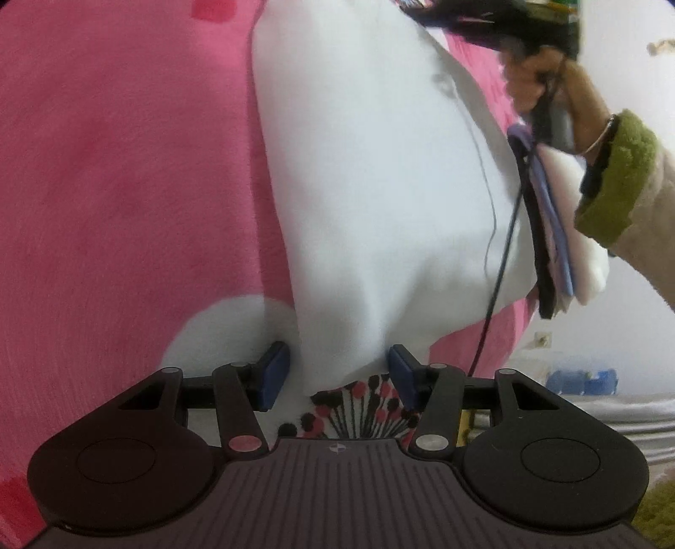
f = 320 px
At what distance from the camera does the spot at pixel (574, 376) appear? Roughly 115.3 centimeters
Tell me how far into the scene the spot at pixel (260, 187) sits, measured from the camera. Roughly 15.2 centimeters
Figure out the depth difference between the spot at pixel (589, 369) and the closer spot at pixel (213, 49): Roughly 102.1 centimeters
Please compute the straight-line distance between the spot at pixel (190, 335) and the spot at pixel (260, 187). Roughly 7.9 centimeters
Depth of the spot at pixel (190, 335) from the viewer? Roughly 12.1 centimeters
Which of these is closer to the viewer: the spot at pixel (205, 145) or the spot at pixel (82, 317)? The spot at pixel (82, 317)
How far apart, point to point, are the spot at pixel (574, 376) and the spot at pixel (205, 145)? Roughly 166.2 centimeters
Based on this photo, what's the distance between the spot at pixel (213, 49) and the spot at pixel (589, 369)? Roughly 175.6 centimeters
